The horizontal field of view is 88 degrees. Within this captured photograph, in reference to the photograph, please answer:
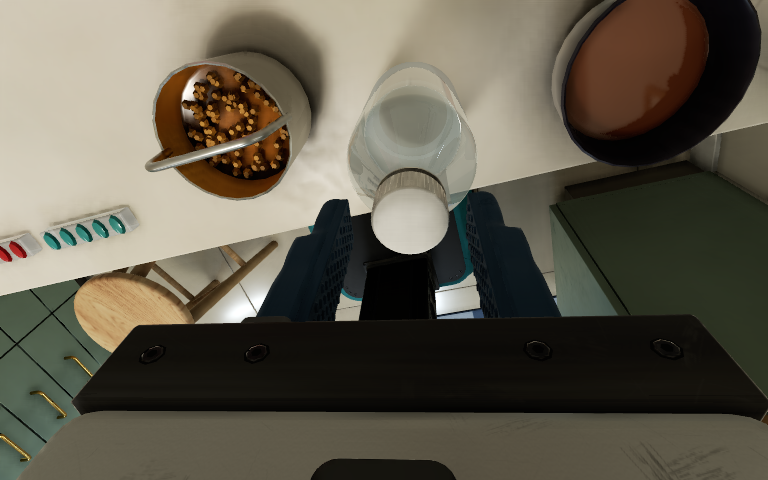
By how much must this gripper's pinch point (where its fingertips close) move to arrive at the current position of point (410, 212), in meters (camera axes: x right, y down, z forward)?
(0.001, -0.002, -0.005)

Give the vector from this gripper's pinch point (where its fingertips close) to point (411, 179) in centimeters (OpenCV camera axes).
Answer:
(0.1, -1.5, -0.4)

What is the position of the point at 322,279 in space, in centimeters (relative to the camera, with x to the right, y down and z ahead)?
(-1.8, 1.2, 11.6)

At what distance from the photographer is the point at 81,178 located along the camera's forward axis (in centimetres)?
37.9

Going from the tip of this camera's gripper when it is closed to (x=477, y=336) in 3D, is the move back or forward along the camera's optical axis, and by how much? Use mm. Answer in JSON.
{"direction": "back", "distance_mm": 91}

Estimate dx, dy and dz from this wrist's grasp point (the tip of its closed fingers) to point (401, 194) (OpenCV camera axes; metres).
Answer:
(-0.003, -0.008, -0.009)

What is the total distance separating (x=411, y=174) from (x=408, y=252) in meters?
0.03

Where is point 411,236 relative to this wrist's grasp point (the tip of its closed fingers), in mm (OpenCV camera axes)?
(1, 8, 1)

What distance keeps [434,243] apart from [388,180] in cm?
3.3

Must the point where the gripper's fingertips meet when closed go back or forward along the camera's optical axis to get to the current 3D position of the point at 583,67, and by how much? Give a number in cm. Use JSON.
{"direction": "forward", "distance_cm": 11.1}

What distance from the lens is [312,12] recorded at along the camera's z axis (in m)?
0.29

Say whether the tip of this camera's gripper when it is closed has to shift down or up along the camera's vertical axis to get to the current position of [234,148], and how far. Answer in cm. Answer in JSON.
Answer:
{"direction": "up", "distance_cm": 4.6}

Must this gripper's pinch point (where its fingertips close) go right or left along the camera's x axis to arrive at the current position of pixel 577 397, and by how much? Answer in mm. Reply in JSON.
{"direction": "right", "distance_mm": 19}

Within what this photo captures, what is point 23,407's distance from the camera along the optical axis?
3.846 ft

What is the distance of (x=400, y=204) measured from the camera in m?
0.16

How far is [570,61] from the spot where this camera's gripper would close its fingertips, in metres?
0.16

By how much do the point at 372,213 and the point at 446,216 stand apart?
0.03 meters

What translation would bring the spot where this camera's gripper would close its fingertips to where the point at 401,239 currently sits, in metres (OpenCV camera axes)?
(-0.003, 0.009, 0.002)

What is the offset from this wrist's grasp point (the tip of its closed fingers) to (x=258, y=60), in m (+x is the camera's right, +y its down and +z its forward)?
(-0.101, -0.121, 0.125)

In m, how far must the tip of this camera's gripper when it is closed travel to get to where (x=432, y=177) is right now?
0.02
